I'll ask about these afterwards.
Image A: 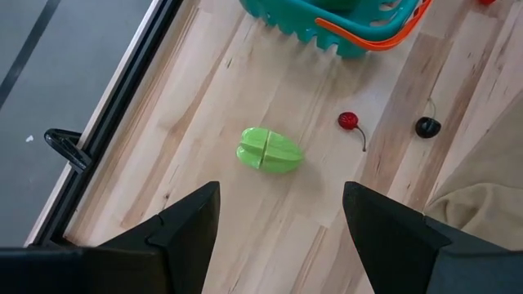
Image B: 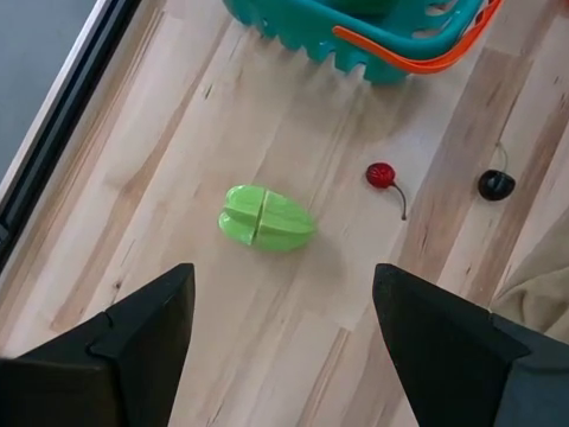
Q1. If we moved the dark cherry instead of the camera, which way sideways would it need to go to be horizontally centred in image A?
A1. left

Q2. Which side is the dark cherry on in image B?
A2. right

